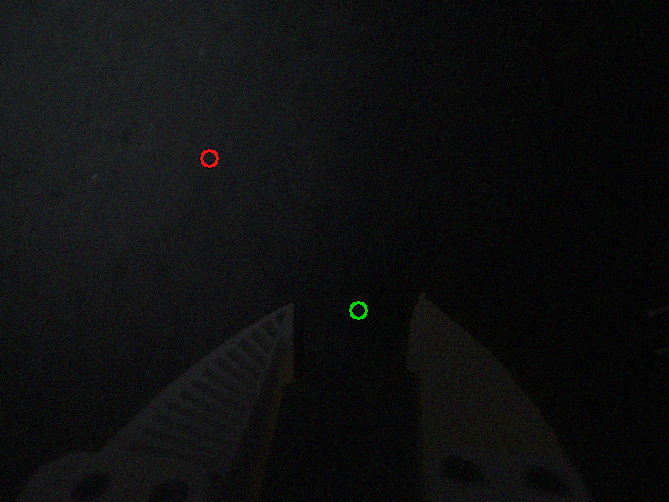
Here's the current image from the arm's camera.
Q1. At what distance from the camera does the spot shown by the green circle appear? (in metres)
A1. 0.155 meters.

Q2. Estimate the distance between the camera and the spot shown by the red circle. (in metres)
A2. Depth: 0.153 meters.

